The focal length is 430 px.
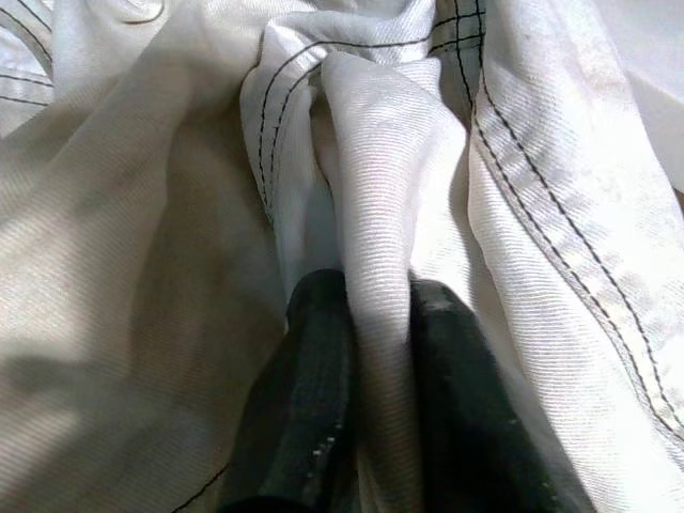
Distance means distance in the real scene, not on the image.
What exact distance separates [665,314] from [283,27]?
12.0 cm

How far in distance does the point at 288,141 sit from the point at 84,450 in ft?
0.248

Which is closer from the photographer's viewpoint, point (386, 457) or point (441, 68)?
point (386, 457)

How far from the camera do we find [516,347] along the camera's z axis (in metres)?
0.088

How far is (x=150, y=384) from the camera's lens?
0.087m

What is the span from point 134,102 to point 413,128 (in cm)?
6.5

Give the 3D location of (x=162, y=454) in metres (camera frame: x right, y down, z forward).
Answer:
(-0.035, 0.040, 0.084)

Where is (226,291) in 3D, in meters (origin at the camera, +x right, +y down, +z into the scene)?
(-0.028, 0.010, 0.106)

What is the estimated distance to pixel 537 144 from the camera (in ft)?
0.296

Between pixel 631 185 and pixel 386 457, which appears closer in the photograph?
pixel 386 457

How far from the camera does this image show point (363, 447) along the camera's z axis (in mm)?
67

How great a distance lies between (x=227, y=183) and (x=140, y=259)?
3.3cm

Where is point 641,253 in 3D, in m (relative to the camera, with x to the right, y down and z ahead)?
(0.065, 0.001, 0.094)

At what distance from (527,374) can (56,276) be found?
3.69 inches

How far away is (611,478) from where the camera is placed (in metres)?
0.082

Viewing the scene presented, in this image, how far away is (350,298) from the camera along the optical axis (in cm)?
7.1

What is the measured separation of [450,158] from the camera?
99 mm

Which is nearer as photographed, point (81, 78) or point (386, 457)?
point (386, 457)

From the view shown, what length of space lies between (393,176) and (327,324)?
0.032m

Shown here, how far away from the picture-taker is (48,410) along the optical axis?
0.076 metres

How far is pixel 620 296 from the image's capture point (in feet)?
0.299
